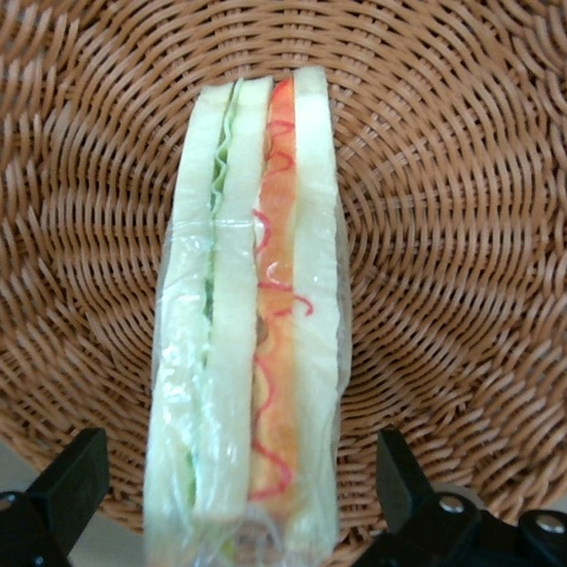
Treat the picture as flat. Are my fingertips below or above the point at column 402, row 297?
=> In the picture, the fingertips are below the point at column 402, row 297.
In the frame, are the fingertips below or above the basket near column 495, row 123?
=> The fingertips appear below the basket near column 495, row 123 in the frame.
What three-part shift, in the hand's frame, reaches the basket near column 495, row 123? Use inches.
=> 3.7in right, 4.4in up and 1.1in forward from the fingertips.
